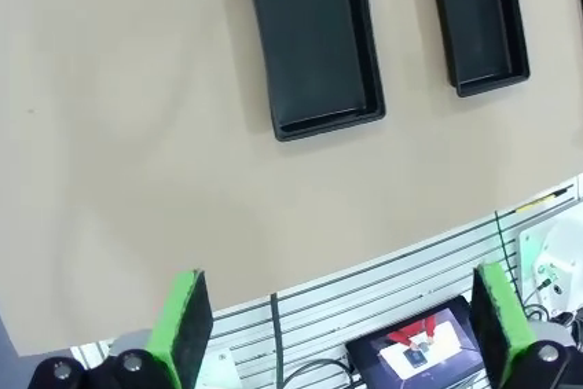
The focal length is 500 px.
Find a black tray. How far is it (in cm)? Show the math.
Location: (310, 6)
Edge pixels: (264, 55), (371, 38)
Span in the image = √((371 − 264)² + (55 − 38)²) = 108 px
Physical span ≈ 12.7 cm
Depth = focal length × physical span / span in the image = 500 × 12.7 / 108 = 58.8 cm
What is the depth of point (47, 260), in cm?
46.7
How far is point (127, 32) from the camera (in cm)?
48.5
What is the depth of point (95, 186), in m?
0.48
